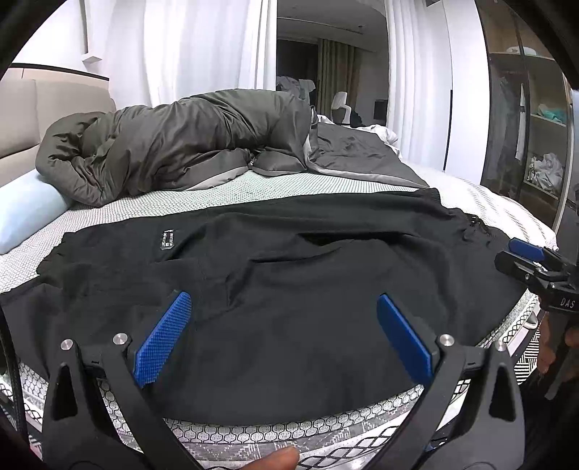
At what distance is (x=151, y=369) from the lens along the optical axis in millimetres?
61

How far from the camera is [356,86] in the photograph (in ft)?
12.05

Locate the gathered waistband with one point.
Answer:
[467, 224]

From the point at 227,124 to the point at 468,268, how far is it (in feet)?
2.87

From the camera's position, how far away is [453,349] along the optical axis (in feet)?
0.18

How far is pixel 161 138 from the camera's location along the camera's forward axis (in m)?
0.57

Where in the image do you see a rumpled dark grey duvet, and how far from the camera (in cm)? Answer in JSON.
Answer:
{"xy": [173, 148], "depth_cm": 61.2}

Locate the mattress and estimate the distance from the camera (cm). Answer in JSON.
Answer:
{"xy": [224, 191], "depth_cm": 61.8}

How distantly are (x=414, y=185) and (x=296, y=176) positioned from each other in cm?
45.0

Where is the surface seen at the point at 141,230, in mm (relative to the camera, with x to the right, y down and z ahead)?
(-264, -1, 351)

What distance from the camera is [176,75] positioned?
157.0 cm

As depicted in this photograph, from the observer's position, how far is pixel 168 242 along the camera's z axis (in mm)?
328

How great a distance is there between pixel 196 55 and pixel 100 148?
70.63 inches

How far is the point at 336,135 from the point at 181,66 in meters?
1.74

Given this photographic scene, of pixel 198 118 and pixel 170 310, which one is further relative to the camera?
pixel 198 118

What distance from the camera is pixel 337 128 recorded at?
44.13 inches

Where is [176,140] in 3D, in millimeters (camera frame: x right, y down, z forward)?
(-347, -293, 618)

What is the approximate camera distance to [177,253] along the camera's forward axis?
308 millimetres

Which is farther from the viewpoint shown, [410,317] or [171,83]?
[171,83]

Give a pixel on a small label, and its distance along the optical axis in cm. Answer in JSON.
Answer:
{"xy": [166, 239], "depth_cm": 33.4}

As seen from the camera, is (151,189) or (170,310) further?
(151,189)
